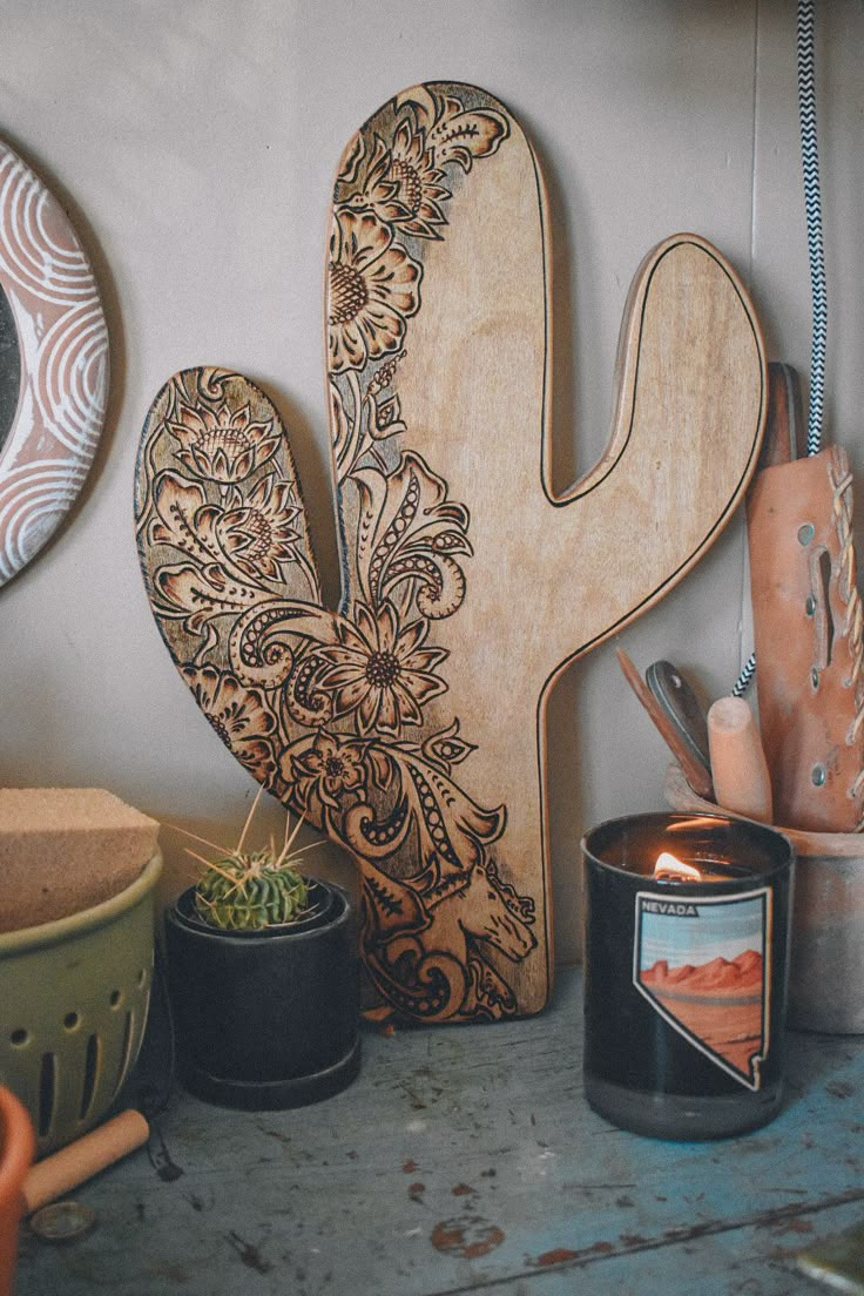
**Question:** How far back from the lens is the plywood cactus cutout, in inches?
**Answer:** ~28.5 in.

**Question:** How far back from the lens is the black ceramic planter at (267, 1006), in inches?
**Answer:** ~25.3 in.

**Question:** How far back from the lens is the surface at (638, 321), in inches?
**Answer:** ~29.0 in.

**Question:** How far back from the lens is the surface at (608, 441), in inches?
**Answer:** ~29.3 in.

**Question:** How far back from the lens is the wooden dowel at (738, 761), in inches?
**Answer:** ~27.4 in.

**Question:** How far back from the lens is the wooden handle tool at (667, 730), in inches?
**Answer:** ~29.1 in.

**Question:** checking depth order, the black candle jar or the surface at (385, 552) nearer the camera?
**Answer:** The black candle jar.

